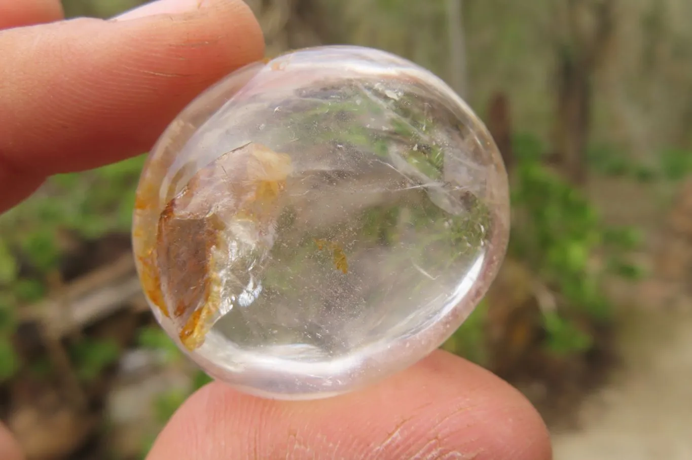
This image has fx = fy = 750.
1. How far back from the lens is the clear quartz palm stone in millimeters?
70 millimetres.
2. How far back from the lens is the surface at (302, 357) in millimeters?
71 millimetres.
3. How far back from the lens is the surface at (233, 43) in millimeters?
83 millimetres.
